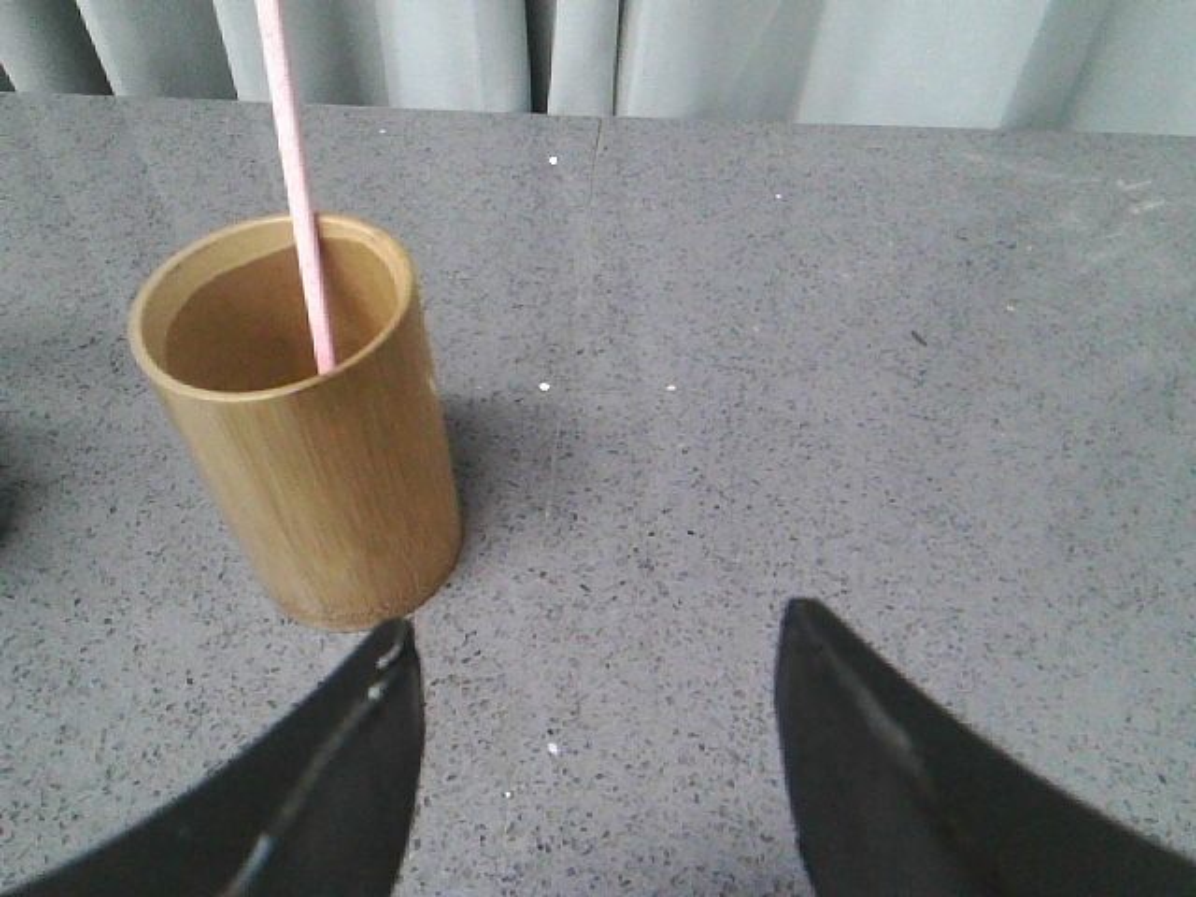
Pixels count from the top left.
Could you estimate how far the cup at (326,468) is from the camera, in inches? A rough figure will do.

About 10 inches.

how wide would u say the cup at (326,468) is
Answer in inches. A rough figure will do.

About 3 inches.

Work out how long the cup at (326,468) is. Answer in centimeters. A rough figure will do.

About 15 centimeters.

